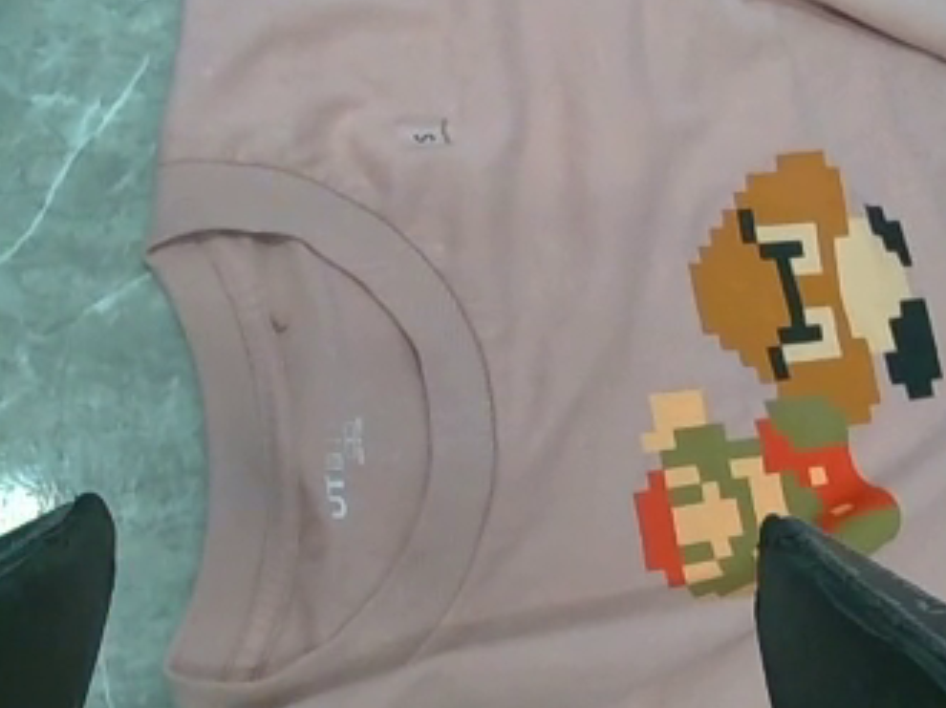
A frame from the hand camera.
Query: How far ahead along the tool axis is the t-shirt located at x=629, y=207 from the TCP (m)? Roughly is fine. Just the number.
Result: 0.24
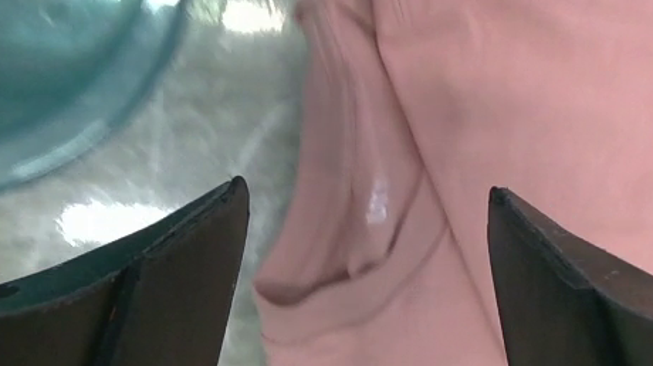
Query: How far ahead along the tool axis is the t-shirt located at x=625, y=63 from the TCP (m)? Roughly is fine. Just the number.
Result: 0.13
